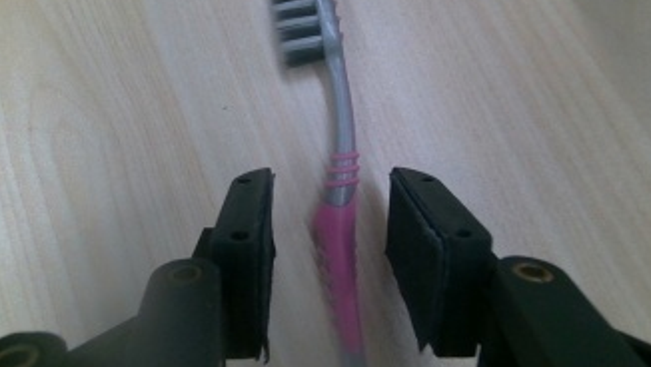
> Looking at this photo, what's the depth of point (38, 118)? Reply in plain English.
The camera is separated from point (38, 118) by 121 millimeters.
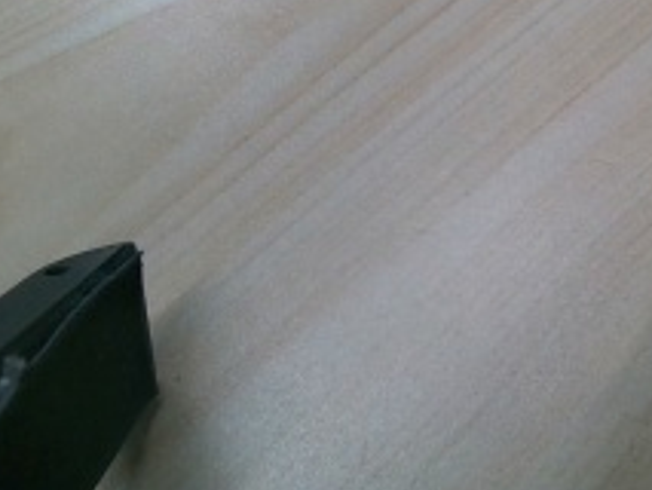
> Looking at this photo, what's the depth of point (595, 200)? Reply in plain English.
The camera is separated from point (595, 200) by 109 millimeters.
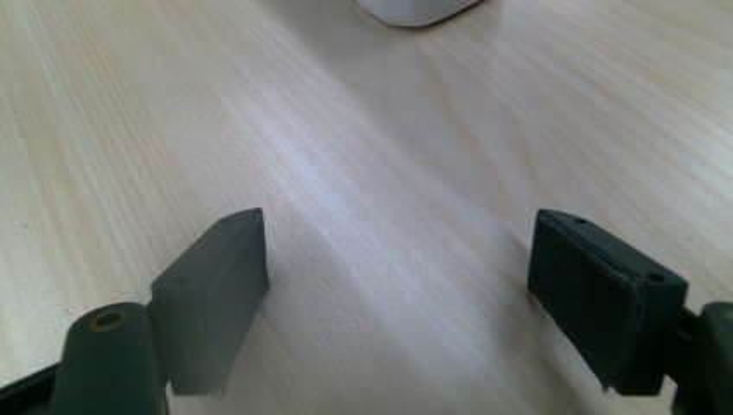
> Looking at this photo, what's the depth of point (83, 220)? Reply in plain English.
The camera is separated from point (83, 220) by 112 millimeters.
